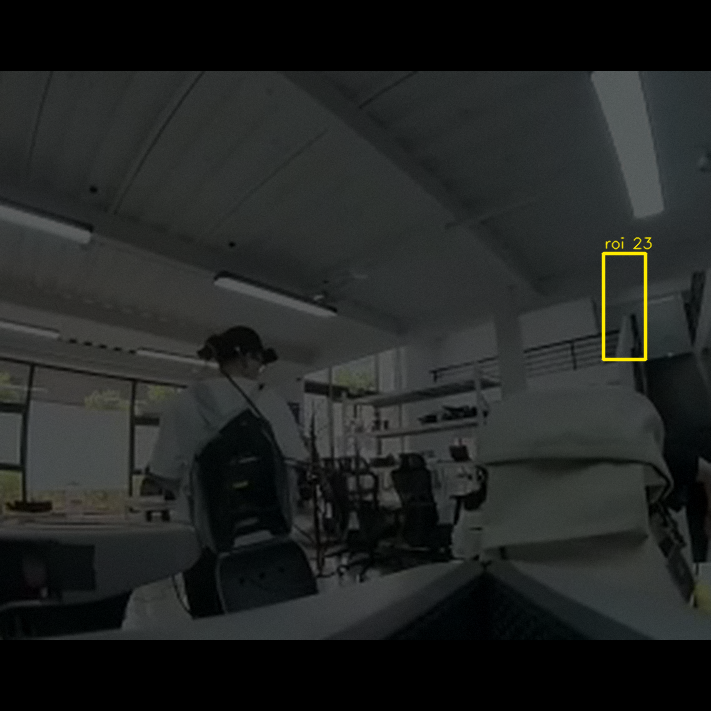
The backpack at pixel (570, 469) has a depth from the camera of 44 cm.
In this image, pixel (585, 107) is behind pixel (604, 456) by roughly 119 cm.
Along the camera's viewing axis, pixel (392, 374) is 497 cm out.
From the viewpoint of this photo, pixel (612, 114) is 122 cm away.
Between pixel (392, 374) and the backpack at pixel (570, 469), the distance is 453 cm.
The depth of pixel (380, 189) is 255 cm.
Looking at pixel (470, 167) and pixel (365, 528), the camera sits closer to pixel (470, 167).
